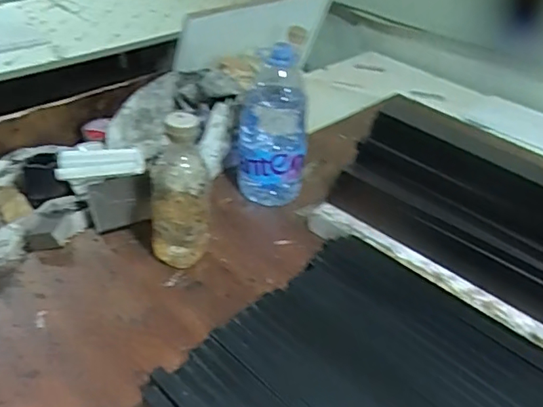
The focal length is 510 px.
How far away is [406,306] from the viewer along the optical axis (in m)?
0.603

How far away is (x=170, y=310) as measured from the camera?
0.640m

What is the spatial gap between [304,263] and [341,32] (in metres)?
0.759

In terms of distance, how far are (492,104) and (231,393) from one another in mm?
945

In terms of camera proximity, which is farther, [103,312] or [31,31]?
[31,31]

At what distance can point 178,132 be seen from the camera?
577 mm

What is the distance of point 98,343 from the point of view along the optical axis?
587 mm

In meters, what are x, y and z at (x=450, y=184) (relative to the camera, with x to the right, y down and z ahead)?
(0.223, -0.023, 0.635)

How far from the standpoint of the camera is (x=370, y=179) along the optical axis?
27.42 inches

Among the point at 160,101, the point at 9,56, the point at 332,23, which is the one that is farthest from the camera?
the point at 332,23

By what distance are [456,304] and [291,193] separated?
30.5 centimetres

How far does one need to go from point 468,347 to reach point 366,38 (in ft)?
3.048

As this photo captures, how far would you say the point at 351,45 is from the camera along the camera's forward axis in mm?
1296

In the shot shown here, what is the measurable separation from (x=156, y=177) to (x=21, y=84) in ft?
2.101

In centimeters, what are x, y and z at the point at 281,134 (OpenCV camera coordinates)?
(1.5, -10.3, 76.2)

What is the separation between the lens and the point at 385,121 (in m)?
0.653

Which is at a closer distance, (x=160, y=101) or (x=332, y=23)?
(x=160, y=101)

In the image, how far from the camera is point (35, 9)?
4.334 feet

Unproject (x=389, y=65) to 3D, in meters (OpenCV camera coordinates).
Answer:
(0.290, -0.341, 1.259)

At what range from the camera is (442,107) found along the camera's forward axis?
1.166m

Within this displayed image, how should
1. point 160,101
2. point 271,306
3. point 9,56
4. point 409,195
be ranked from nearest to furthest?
point 271,306 < point 409,195 < point 160,101 < point 9,56

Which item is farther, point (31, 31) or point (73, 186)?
point (31, 31)

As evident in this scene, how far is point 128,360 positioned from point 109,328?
54 mm
